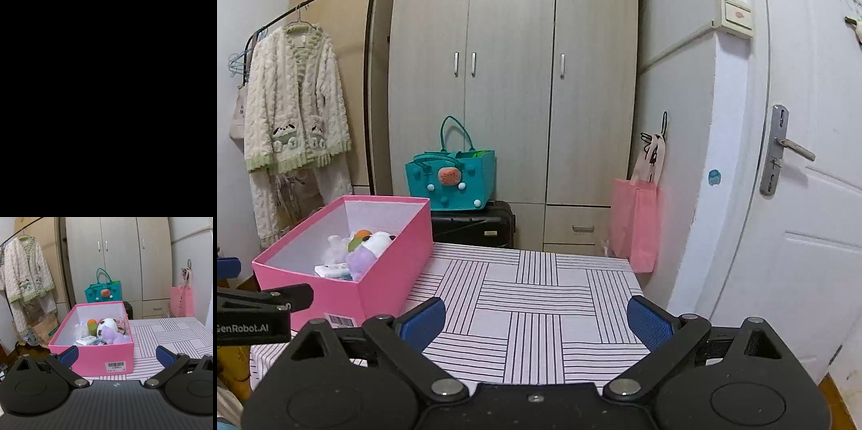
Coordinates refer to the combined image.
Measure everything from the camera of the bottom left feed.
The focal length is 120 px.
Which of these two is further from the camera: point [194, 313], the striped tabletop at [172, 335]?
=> point [194, 313]
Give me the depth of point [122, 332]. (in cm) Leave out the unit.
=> 45.0
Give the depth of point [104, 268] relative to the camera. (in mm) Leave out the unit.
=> 1081
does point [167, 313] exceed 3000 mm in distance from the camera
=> no
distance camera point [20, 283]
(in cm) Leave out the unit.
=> 83.0
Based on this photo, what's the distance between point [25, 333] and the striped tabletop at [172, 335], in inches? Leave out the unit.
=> 46.4
